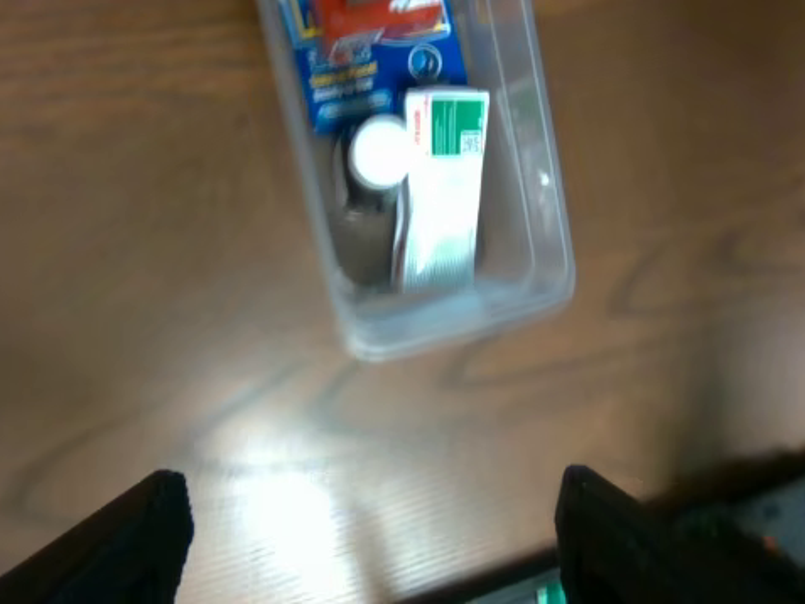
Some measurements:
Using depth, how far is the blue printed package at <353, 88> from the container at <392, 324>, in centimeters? Roughly 14.3 cm.
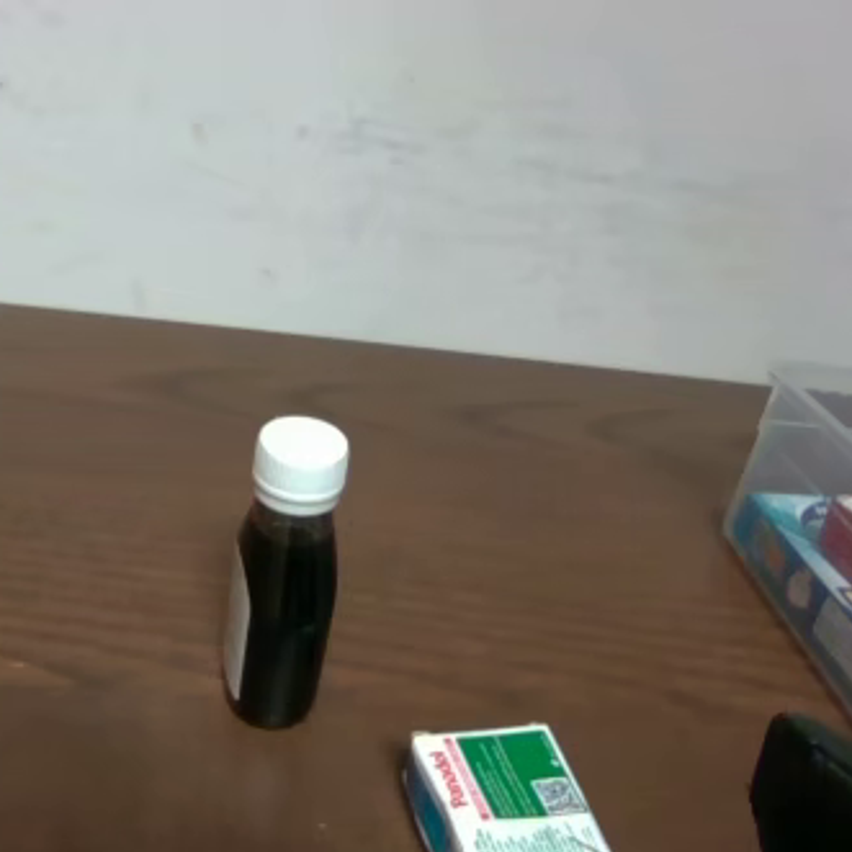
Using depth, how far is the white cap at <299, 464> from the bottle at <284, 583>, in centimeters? Roughly 4.3 cm.
